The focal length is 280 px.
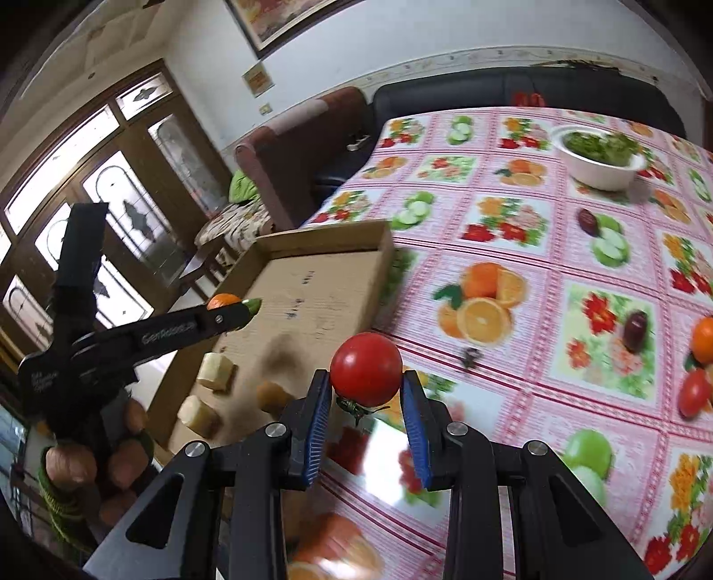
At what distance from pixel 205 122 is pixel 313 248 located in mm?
3351

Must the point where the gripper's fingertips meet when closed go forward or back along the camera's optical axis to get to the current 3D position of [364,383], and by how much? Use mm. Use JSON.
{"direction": "back", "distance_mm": 25}

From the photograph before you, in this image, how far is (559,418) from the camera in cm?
13.3

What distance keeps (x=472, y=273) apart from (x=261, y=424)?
0.228m

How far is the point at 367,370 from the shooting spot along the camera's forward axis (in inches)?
4.14

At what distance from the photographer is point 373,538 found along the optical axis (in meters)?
0.126

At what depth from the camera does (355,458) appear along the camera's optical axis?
0.169 metres

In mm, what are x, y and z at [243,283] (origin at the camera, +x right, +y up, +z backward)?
(-161, 32, -342)

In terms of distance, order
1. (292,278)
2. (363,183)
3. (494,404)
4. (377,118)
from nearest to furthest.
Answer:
(494,404)
(292,278)
(363,183)
(377,118)

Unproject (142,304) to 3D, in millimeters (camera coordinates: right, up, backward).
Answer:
(-2353, 26, -2220)

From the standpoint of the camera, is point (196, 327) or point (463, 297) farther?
point (463, 297)

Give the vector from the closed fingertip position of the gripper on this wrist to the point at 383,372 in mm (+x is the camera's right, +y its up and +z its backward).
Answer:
(7, 11, 23)

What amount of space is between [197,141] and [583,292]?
138.70 inches

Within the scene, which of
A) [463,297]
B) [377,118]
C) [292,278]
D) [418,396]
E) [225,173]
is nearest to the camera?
[418,396]

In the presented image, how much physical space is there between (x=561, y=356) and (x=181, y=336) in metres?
0.244

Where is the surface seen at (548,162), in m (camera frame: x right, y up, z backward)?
(0.281, 0.220, -0.305)

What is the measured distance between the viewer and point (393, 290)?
0.262 m

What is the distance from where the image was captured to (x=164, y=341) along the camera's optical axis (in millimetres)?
115

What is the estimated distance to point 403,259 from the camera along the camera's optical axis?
286 mm

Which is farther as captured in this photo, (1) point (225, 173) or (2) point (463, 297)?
(1) point (225, 173)

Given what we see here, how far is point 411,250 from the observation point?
29.1 centimetres

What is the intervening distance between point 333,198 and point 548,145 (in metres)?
0.385

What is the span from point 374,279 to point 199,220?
317.9cm

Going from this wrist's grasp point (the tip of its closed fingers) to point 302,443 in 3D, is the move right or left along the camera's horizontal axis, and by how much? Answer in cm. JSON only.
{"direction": "left", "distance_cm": 1.9}

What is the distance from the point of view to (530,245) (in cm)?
23.2

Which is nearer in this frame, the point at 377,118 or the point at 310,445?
the point at 310,445

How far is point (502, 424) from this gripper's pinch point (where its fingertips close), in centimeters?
9.8
